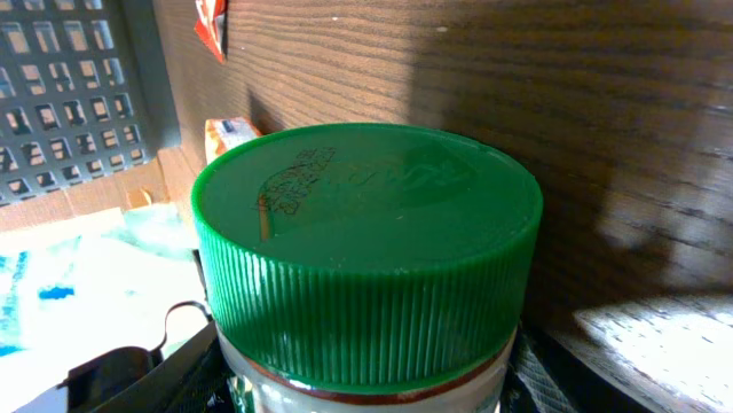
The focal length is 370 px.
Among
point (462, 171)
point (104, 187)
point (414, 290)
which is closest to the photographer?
point (414, 290)

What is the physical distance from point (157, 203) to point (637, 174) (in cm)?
97.3

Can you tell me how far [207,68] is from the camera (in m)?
0.28

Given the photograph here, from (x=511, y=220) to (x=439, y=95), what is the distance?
0.148 feet

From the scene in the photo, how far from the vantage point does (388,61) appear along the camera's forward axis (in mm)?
110

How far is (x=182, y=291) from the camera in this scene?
39.07 inches

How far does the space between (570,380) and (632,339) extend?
0.076ft

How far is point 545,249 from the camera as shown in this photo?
8.4 cm

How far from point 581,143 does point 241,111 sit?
211mm

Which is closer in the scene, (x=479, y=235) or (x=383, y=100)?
(x=479, y=235)

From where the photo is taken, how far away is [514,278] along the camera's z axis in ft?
0.21

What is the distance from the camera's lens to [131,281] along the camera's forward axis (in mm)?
907

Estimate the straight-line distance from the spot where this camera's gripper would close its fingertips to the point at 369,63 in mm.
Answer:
83

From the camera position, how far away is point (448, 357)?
6.4cm

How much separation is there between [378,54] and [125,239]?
37.21 inches

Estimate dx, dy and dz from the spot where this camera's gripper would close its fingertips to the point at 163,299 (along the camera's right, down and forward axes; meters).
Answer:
(-0.524, 0.214, 0.874)

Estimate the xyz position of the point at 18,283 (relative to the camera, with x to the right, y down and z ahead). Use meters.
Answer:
(-0.723, 0.166, 0.773)

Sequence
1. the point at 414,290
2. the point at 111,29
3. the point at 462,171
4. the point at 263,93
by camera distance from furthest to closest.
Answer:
the point at 111,29, the point at 263,93, the point at 462,171, the point at 414,290

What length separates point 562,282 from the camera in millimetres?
82

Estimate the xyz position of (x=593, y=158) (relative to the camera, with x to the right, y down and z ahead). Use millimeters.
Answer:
(44, -9, 70)

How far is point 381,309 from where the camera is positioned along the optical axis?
57 millimetres

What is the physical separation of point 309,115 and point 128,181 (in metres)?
0.83

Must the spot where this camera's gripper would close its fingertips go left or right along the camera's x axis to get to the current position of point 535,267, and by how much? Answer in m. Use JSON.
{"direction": "right", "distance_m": 0.041}

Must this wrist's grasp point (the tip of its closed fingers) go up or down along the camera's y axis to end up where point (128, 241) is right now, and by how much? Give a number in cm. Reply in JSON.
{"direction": "down", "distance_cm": 5.1}

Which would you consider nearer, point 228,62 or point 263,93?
point 263,93

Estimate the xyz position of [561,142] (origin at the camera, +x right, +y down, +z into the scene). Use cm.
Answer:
(4.0, -1.2, 7.4)
